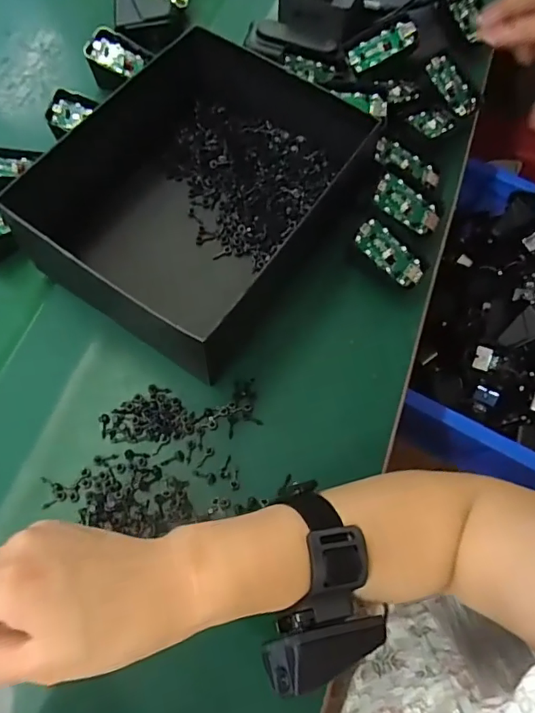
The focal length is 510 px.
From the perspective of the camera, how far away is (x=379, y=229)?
421 mm

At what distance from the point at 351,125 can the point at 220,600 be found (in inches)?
14.75

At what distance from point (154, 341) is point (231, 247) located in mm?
104

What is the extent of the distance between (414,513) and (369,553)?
37 millimetres

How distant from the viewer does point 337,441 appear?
0.384m

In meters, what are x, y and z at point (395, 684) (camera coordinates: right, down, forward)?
(0.088, 0.226, 0.350)

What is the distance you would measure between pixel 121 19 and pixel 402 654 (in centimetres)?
61.5

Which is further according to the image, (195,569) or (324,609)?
(324,609)

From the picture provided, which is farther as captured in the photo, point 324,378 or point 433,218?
point 433,218

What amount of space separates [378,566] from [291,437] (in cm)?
12.5

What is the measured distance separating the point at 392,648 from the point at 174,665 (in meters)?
0.162

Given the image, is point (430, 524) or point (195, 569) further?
point (430, 524)

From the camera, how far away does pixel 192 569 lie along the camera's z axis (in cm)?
24.2

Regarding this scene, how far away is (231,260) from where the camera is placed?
0.431m

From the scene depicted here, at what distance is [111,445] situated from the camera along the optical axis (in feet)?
1.219

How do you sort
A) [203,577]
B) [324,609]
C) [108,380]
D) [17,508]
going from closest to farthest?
[203,577]
[324,609]
[17,508]
[108,380]

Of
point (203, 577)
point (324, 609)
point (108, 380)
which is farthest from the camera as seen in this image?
point (108, 380)

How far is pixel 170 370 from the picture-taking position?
1.301 feet

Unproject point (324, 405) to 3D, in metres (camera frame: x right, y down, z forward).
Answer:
(0.044, 0.038, 0.394)

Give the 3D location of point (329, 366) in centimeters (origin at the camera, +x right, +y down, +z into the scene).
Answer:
(4.9, 0.8, 40.5)

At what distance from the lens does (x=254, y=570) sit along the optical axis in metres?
0.250

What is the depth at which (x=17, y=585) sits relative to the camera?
0.677 ft

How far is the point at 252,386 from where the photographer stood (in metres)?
0.395
